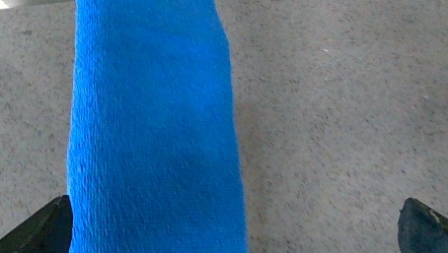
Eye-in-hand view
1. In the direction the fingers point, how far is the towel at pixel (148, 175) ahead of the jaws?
roughly 8.4 cm
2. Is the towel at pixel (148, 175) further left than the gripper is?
yes
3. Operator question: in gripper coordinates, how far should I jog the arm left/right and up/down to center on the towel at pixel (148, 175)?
3.1 cm to the left, 5.0 cm down
